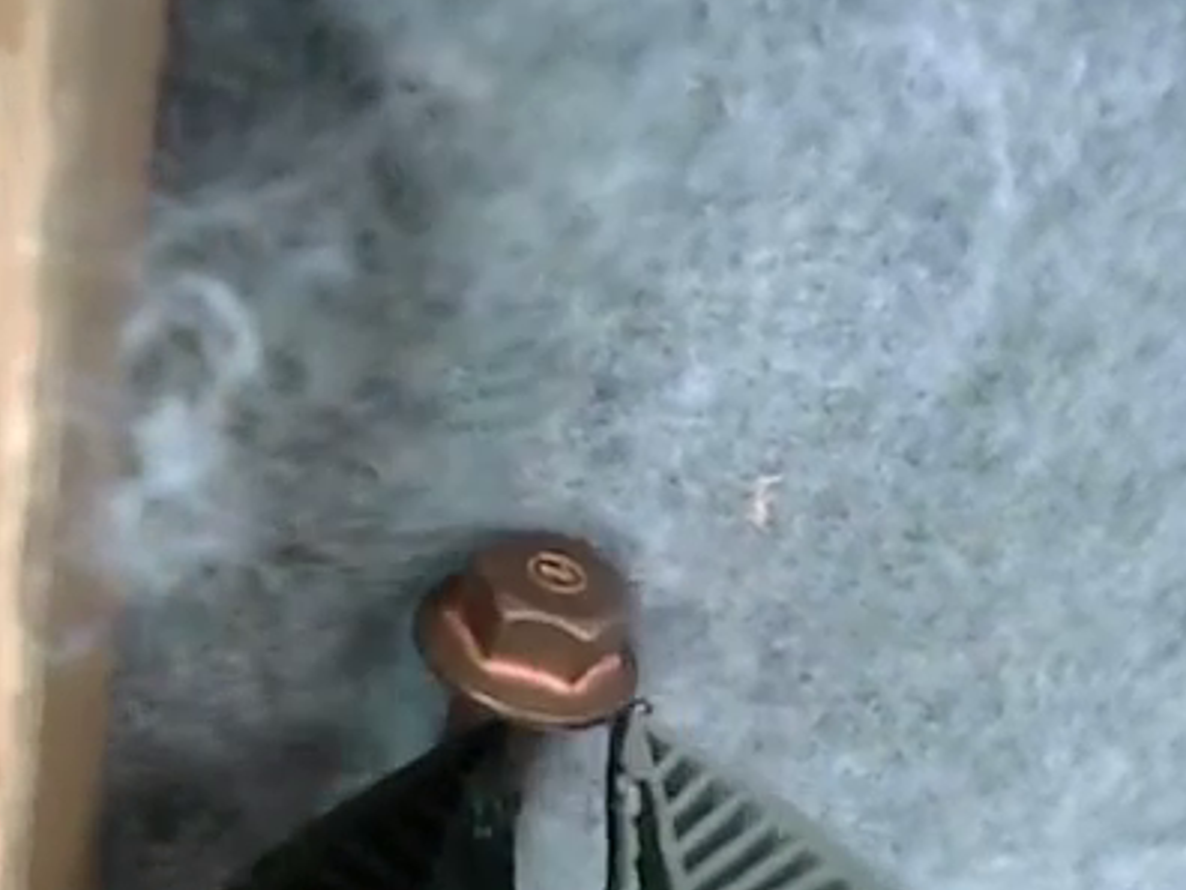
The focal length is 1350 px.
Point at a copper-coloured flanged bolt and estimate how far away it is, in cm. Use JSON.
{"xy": [522, 627], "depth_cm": 11.1}
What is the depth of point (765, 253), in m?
0.106
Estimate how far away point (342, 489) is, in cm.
10.7
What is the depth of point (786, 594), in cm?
12.5
